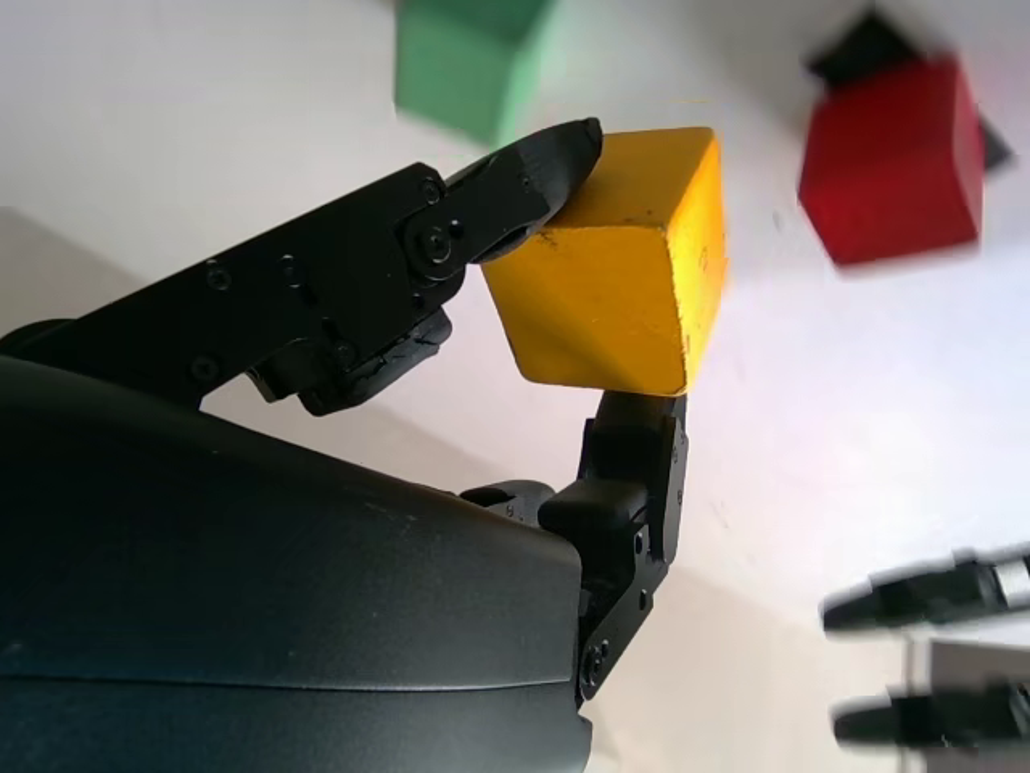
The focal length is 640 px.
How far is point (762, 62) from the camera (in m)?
0.23
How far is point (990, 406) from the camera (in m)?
0.35
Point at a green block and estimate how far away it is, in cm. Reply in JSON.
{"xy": [475, 65], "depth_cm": 21.8}
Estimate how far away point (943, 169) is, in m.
0.19
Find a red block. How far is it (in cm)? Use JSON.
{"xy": [897, 157], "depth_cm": 19.5}
